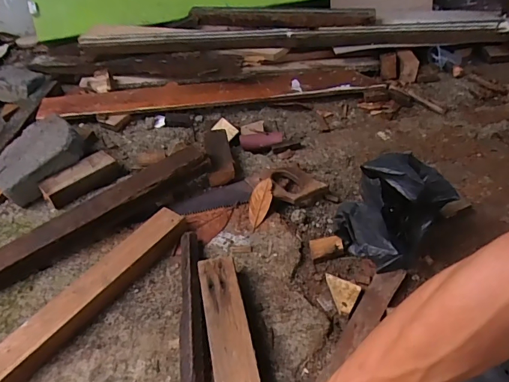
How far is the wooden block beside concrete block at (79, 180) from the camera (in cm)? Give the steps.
Endpoints: (44, 199), (116, 160)
Physical size ≈ 17.9 cm
Apparent size = sqrt((116 - 44)^2 + (199 - 160)^2) = 82 px
Focal length ≈ 400 px
Depth = focal length * physical size / apparent size = 400 * 17.9 / 82 = 87.3 cm
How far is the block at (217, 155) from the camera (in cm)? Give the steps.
Endpoints: (215, 130), (223, 185)
Physical size ≈ 12.2 cm
Apparent size = sqrt((223 - 215)^2 + (185 - 130)^2) = 56 px
Depth = focal length * physical size / apparent size = 400 * 12.2 / 56 = 87.1 cm
